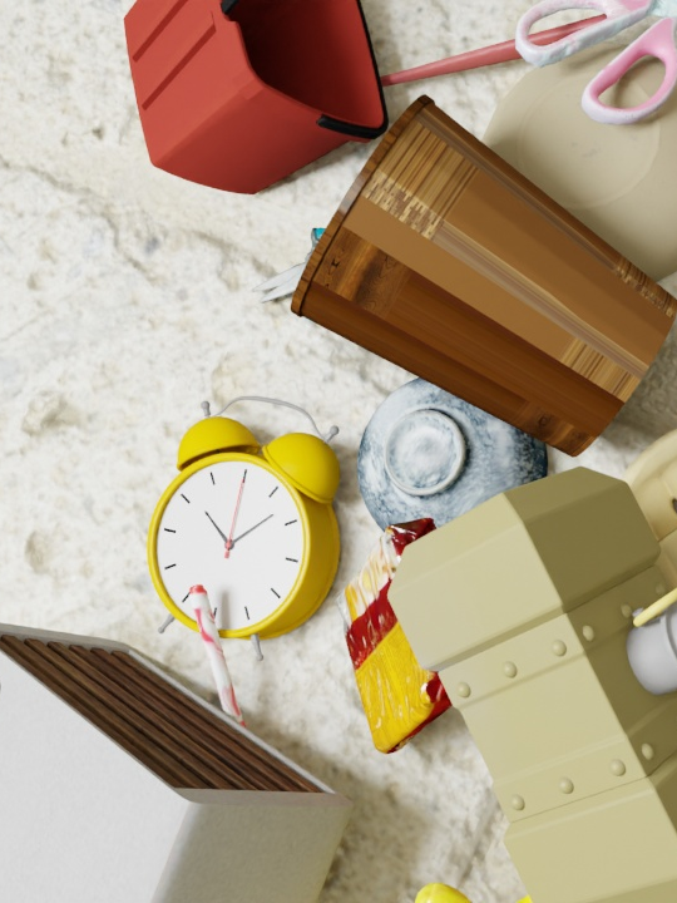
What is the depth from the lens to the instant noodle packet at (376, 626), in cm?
61.4
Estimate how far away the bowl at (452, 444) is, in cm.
65.5
